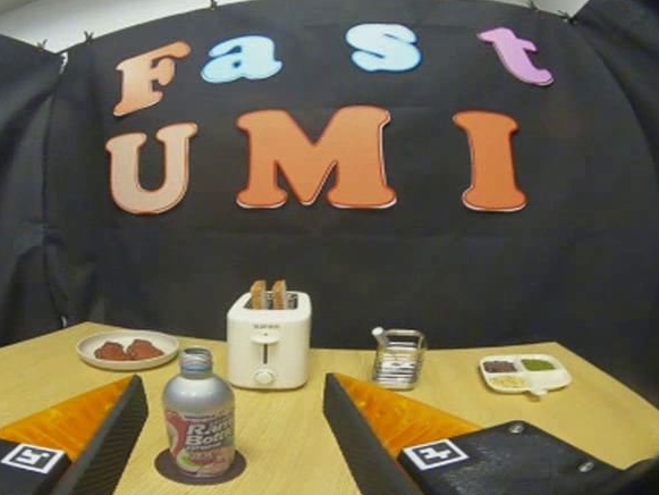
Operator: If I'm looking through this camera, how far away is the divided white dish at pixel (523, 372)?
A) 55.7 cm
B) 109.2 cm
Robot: A)
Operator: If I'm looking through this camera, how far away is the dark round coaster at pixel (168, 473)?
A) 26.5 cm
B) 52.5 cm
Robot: A)
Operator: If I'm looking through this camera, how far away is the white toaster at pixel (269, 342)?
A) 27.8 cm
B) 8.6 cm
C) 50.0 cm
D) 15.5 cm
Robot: C)
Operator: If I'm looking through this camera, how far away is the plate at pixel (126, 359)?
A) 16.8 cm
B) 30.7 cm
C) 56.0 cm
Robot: C)
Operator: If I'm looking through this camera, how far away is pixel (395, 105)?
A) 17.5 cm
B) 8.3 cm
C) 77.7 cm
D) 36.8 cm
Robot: C)
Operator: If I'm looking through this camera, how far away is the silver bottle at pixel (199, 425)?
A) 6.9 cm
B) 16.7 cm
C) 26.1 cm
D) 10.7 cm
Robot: C)
